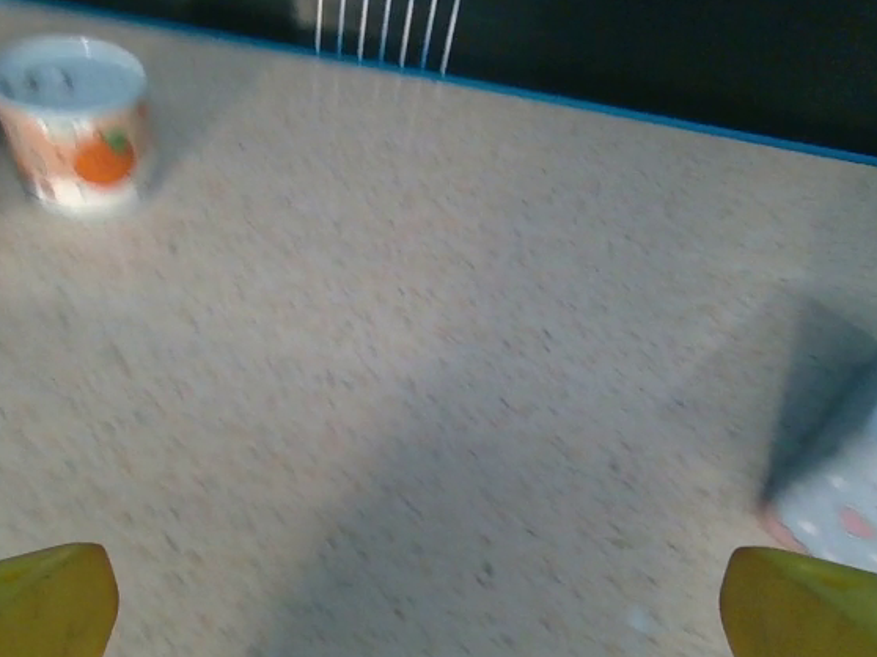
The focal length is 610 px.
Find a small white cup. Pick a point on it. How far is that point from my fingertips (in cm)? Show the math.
Where the fingertips would meet: at (415, 580), depth ~ 9.3 cm
Small white cup: at (69, 120), depth ~ 29.5 cm
Forward = object depth - fingertip depth = 29.5 - 9.3 = 20.2 cm
Right of the fingertips ~ -16.5 cm
Down from the fingertips ~ -14.9 cm
Distance = sqrt(forward**2 + right**2 + down**2) = sqrt(20.2**2 + (-16.5)**2 + (-14.9)**2) = 30.0 cm
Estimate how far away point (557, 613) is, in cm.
24.3
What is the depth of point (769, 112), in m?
0.554
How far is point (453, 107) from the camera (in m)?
0.483
